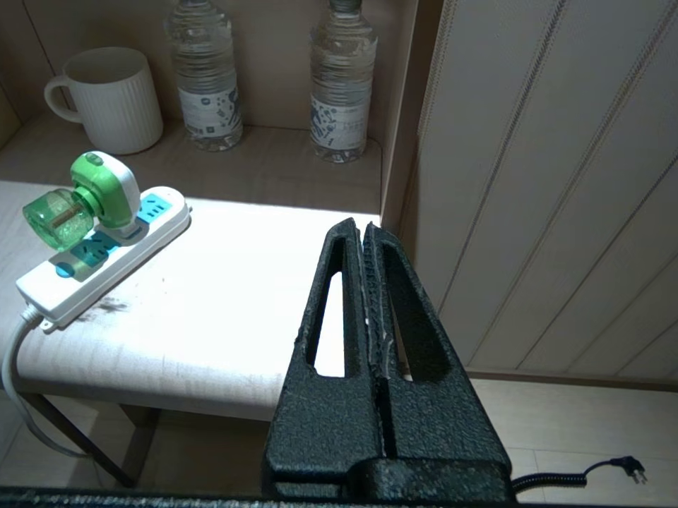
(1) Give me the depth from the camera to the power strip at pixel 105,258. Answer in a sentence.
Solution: Seen from the camera, the power strip at pixel 105,258 lies at a depth of 43.8 cm.
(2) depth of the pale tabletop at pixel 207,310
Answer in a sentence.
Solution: By my estimate, the pale tabletop at pixel 207,310 is 43.5 cm from the camera.
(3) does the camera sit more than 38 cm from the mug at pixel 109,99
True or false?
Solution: true
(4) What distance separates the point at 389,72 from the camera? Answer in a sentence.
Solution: The scene depth at the point at 389,72 is 54.7 cm.
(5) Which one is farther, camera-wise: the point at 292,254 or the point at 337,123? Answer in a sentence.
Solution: Comparing the point at 292,254 with the point at 337,123, the object at greater depth is the point at 337,123.
